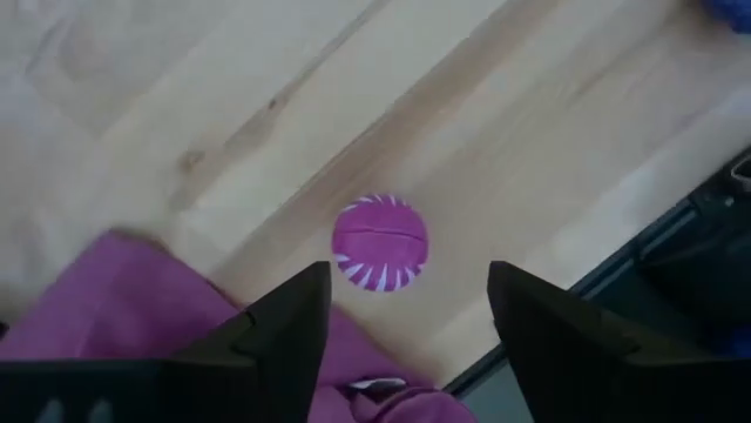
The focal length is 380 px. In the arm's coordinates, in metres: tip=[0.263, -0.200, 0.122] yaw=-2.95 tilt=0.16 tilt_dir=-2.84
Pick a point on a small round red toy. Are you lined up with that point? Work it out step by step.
Small round red toy: pixel (379, 240)
Where the gripper would land: (361, 178)
Offset right in the image ≈ 0.005 m
Offset up in the image ≈ -0.023 m
Image right, in the arm's axes = (cos(yaw), sin(yaw)) = (cos(-2.95), sin(-2.95)) = (-0.982, -0.190)
Image up, in the arm's axes = (-sin(yaw), cos(yaw)) = (0.190, -0.982)
Move = offset right · image right + offset up · image up = 0.005 · (-0.982, -0.190) + (-0.023) · (0.190, -0.982) = (-0.009, 0.022) m
New position = tip + move = (0.263, -0.200) + (-0.009, 0.022) = (0.254, -0.178) m
Length of the move = √((-0.009)² + 0.022²) = 0.024 m
Lined up (within 0.02 m)? 0.024 ≥ 0.02, so no
